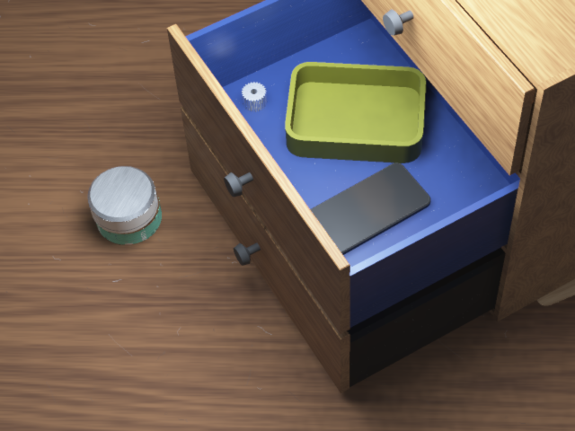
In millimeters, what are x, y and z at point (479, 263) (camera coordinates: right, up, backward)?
(238, -60, -1606)

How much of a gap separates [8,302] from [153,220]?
0.678 feet

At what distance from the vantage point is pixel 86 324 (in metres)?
1.591

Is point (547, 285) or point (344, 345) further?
point (547, 285)

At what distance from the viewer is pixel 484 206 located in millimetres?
1352

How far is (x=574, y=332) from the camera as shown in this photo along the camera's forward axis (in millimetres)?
1560

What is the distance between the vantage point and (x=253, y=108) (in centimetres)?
156.2

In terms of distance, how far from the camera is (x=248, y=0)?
1.882m

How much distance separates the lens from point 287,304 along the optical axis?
1557 mm

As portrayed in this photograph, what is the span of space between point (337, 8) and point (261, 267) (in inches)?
13.09

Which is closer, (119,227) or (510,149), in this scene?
(510,149)

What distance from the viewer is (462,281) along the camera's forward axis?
1469mm

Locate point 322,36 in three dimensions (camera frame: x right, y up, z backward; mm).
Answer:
(45, 225, -1621)

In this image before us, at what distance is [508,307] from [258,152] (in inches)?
15.55

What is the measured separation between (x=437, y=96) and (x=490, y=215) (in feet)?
0.792

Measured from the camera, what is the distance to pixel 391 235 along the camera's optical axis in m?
1.461

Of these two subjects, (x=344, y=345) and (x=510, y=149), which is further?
(x=344, y=345)
